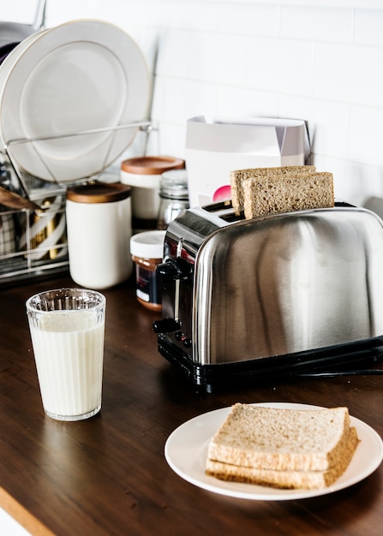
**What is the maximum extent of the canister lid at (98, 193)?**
8 cm

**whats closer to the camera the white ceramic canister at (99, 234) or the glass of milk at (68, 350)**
the glass of milk

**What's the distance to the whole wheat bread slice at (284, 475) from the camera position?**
107 cm

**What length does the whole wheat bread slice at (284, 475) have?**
13 cm

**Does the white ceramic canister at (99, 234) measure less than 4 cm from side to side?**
nope

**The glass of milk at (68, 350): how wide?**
7 cm

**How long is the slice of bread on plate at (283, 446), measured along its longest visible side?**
13 cm

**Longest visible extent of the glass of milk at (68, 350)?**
13 cm

